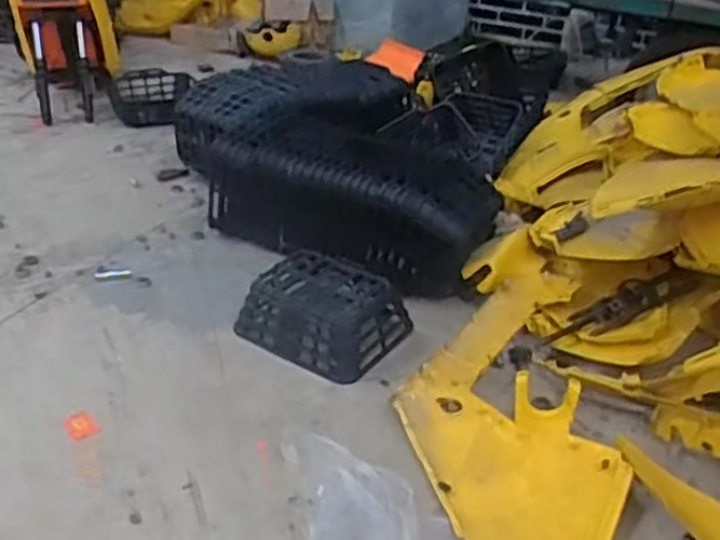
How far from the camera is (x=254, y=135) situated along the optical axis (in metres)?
1.902

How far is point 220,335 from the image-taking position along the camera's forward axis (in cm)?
162.3

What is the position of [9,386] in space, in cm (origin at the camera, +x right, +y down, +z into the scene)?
(-65.2, 21.6, 147.0)

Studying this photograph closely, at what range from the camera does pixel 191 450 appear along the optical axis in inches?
52.42

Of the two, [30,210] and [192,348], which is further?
[30,210]

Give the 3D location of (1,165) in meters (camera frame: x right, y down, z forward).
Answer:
(-1.080, -0.314, 2.383)

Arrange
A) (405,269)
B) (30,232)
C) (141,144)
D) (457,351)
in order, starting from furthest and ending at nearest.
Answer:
1. (141,144)
2. (30,232)
3. (405,269)
4. (457,351)

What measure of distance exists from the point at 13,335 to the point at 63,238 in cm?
45.7

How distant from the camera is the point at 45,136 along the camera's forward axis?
262.5 cm

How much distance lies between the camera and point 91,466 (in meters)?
1.295

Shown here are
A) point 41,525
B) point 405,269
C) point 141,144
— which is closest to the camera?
point 41,525

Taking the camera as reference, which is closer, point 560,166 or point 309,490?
point 309,490

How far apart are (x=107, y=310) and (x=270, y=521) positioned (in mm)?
697

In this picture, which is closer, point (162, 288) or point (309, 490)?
point (309, 490)

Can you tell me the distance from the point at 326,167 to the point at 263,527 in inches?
34.24

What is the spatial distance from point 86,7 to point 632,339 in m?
2.083

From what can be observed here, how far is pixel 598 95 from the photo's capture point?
2381mm

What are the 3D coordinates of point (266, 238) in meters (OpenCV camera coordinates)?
(-0.232, -0.079, 1.971)

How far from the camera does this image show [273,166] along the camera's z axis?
184.0 cm

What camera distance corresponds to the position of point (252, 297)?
1.645m

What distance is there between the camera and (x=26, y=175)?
2317mm

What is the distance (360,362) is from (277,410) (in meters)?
0.189

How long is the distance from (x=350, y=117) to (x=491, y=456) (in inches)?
46.55
